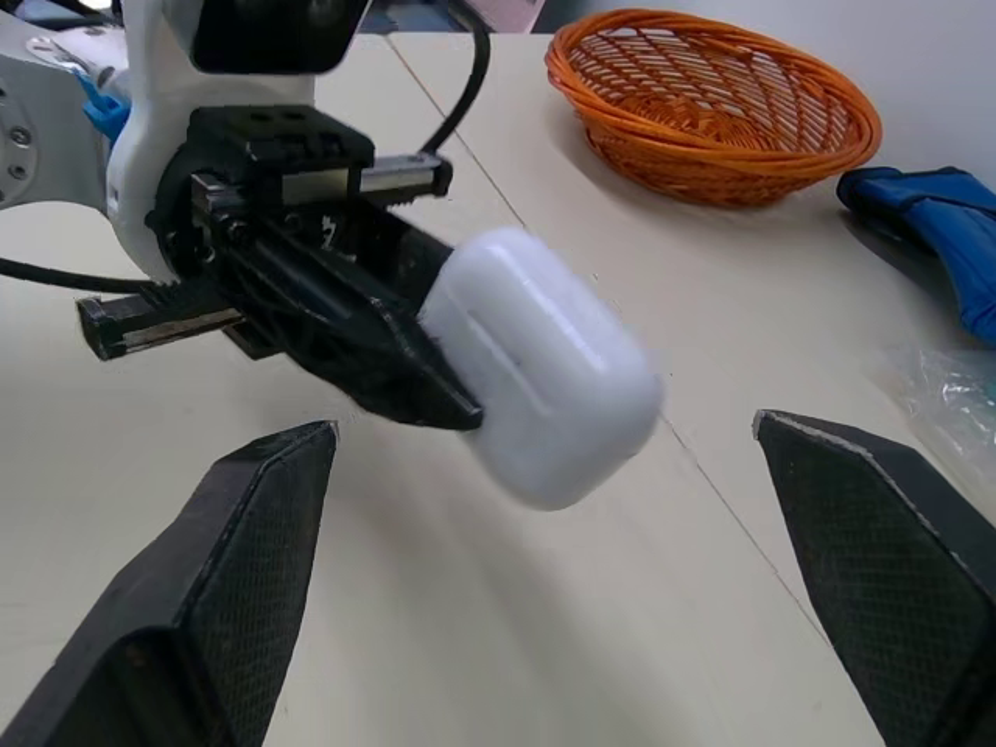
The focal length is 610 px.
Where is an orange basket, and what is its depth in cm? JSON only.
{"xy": [718, 100], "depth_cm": 60.3}
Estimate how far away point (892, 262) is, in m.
0.507
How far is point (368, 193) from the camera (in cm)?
17.8
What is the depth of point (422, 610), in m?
0.238
